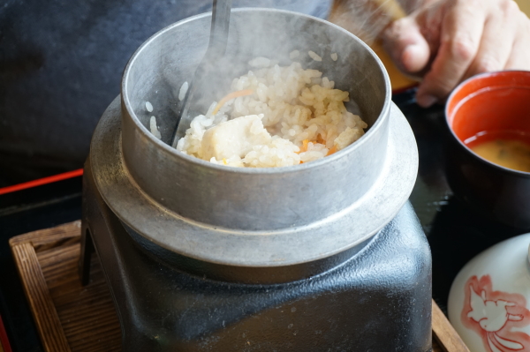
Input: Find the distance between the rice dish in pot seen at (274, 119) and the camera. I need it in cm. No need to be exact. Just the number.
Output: 40
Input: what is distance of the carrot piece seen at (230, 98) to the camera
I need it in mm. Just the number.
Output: 406
